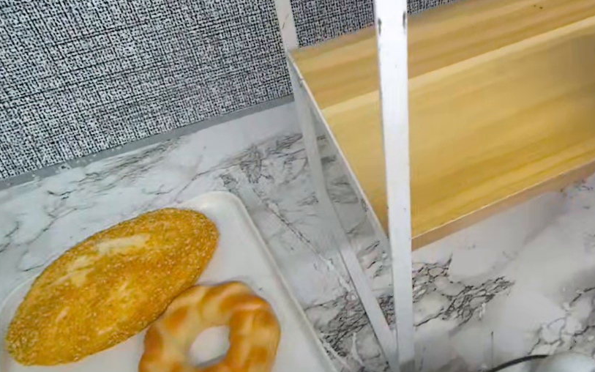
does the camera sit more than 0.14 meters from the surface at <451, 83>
Yes.
